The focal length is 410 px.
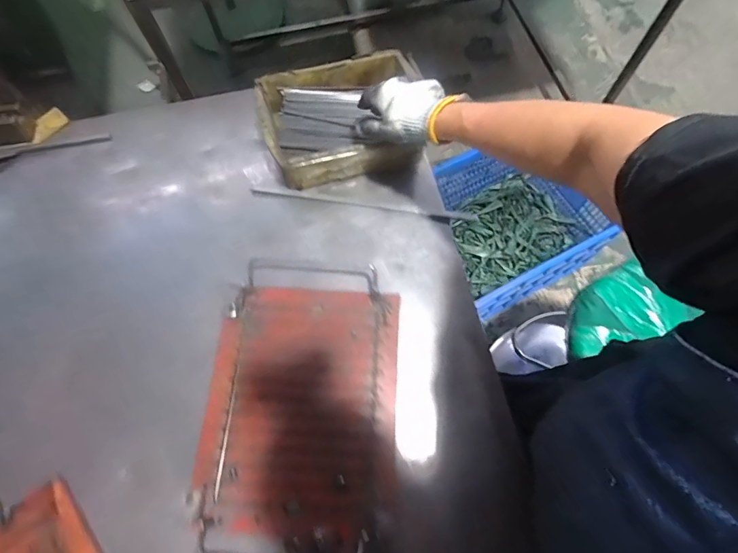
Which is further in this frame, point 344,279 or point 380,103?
point 344,279

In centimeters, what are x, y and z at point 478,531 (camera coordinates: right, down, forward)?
(12.2, 28.5, 45.9)

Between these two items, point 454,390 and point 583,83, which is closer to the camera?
point 454,390

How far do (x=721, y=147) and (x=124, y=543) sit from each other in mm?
649

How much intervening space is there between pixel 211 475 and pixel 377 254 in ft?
1.189

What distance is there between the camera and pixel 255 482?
1.614 feet

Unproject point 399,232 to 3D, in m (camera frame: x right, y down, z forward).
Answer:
(0.046, -0.068, 0.627)

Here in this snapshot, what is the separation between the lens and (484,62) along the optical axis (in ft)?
5.461

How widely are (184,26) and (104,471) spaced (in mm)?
1528

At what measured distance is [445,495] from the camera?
479mm

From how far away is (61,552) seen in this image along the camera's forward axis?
0.466 m

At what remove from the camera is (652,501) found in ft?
0.638

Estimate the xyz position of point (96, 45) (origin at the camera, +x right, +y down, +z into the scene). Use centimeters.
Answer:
(-102.6, -87.0, 154.2)

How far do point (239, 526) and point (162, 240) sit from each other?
41.5cm

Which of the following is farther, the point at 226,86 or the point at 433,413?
the point at 226,86

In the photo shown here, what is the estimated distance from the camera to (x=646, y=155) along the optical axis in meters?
0.253

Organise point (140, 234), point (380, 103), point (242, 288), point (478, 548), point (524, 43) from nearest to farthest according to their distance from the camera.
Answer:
point (478, 548) < point (380, 103) < point (242, 288) < point (140, 234) < point (524, 43)

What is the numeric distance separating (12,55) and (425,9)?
4.763ft

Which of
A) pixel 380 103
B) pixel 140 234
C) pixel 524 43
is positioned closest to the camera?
pixel 380 103

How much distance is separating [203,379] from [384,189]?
0.387 meters

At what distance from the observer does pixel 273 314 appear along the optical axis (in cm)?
56.5

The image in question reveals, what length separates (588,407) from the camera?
26.0 cm

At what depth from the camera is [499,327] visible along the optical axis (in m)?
1.307
